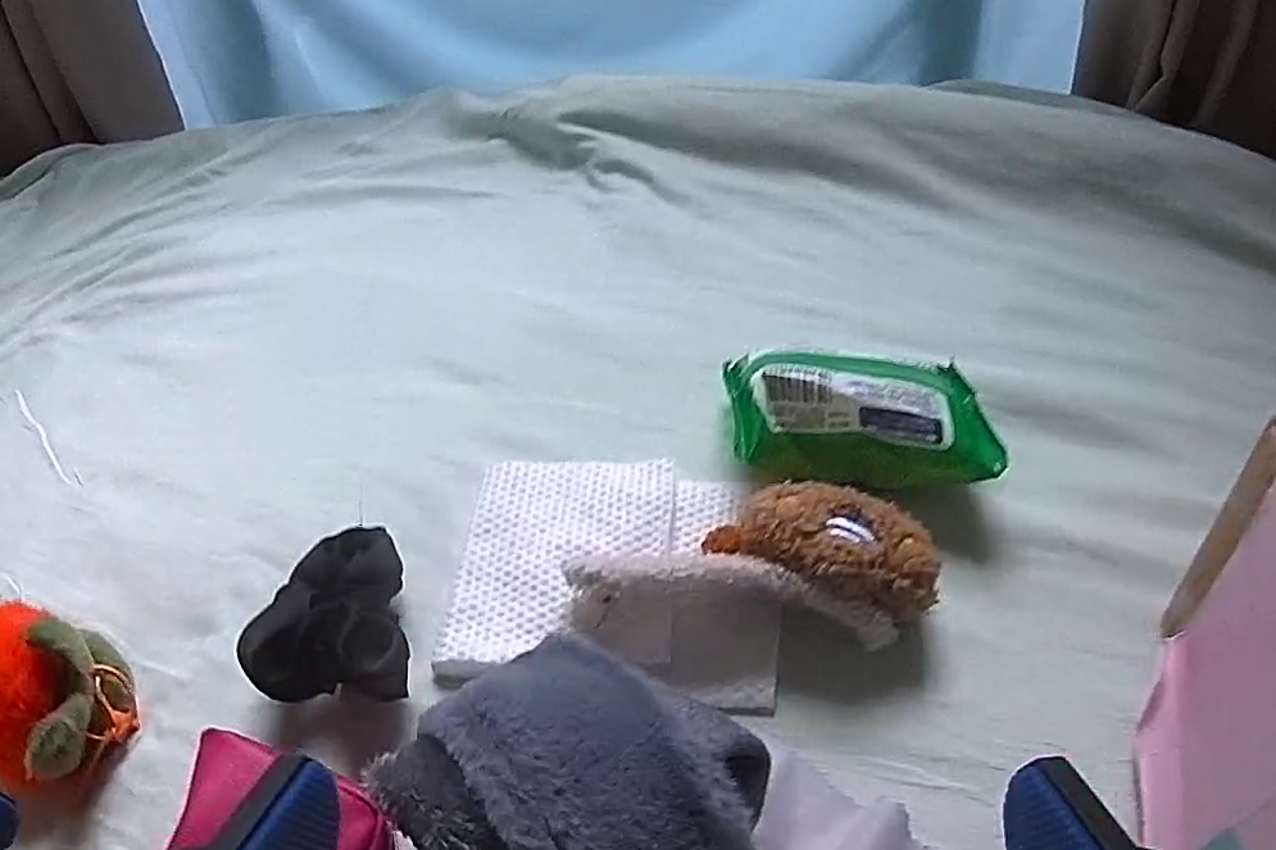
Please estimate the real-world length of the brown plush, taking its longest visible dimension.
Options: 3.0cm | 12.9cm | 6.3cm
6.3cm
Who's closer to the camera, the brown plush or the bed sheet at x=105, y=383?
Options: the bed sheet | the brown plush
the brown plush
